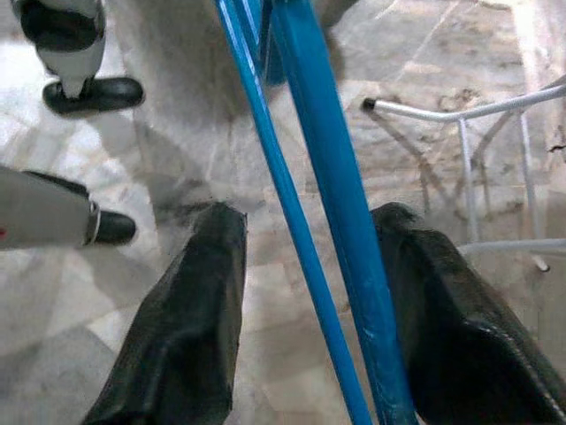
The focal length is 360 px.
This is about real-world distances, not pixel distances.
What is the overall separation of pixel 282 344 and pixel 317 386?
0.465ft

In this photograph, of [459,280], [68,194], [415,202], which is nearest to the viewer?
[459,280]

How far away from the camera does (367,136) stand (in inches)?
37.31

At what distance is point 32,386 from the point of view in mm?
702

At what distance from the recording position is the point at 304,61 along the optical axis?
2.55 inches

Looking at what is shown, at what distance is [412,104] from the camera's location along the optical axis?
1.00m

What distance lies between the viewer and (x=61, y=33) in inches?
15.93

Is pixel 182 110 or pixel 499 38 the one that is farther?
pixel 499 38

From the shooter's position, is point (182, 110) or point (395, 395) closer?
point (395, 395)

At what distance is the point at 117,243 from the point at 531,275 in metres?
1.14

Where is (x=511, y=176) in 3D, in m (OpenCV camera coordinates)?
(0.691, -0.094, 1.083)

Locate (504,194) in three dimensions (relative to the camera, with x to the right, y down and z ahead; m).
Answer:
(0.662, -0.040, 1.070)

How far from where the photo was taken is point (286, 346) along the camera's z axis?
2.803ft

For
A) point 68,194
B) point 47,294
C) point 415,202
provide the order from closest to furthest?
point 68,194, point 47,294, point 415,202

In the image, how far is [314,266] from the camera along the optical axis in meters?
0.10

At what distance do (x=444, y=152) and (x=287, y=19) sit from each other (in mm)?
1064

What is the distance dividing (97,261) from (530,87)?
1326mm

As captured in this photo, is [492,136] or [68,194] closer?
[68,194]

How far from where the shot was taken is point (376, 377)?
69 millimetres

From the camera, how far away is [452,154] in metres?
1.03

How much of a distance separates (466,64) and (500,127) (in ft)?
0.70

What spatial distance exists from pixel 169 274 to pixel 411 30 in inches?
45.10

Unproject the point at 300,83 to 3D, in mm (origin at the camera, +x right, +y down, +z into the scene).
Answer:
(3, -23, 66)
